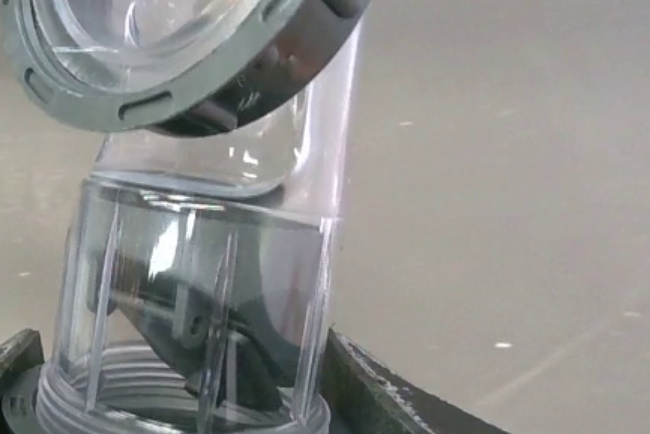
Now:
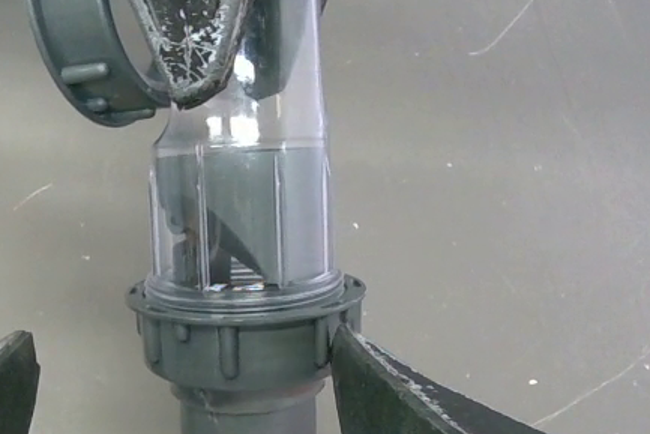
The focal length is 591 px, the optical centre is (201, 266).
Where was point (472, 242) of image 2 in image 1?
[432, 205]
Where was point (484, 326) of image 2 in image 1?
[447, 293]
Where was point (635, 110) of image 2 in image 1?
[618, 32]
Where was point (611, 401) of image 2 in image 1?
[589, 356]
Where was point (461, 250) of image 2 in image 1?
[420, 215]
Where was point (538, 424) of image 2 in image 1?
[507, 389]
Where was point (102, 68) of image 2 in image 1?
moved
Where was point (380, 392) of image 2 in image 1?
on the gripper
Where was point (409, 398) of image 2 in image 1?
on the gripper
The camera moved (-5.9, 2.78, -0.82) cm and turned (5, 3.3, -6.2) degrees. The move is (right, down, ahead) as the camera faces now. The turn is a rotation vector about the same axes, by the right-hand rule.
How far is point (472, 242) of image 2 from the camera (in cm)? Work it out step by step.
In image 1: (432, 205)
Lens distortion: small
Without the rotation = (432, 205) rotated by (-5, -3.3, 6.2) degrees = (395, 280)
Parallax in x = 395 - 472 = -77 px
Pixels from centre = 395 - 201 = 194 px
Depth = (focal length * move right - pixels from centre * move ahead) / parallax = (591 * (-5.9) - 194 * (-0.82)) / (-77) = (-3486.9 - (-159.08)) / (-77) = -3327.82 / (-77) = 43.2 cm
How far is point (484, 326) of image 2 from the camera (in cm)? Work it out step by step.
In image 1: (447, 293)
Lens distortion: small
Without the rotation = (447, 293) rotated by (-5, -3.3, 6.2) degrees = (403, 368)
Parallax in x = 403 - 484 = -81 px
Pixels from centre = 403 - 201 = 202 px
Depth = (focal length * move right - pixels from centre * move ahead) / parallax = (591 * (-5.9) - 202 * (-0.82)) / (-81) = (-3486.9 - (-165.64)) / (-81) = -3321.26 / (-81) = 41.0 cm
